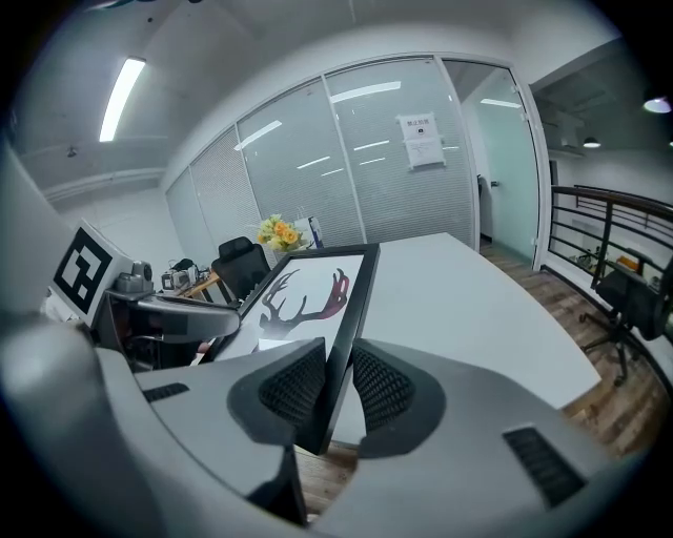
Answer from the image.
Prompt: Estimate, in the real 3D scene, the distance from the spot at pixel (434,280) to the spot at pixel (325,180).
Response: 53.0 inches.

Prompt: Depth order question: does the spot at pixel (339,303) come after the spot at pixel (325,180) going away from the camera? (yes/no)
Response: No.

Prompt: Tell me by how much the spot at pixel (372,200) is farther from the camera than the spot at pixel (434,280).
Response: 35.7 inches.

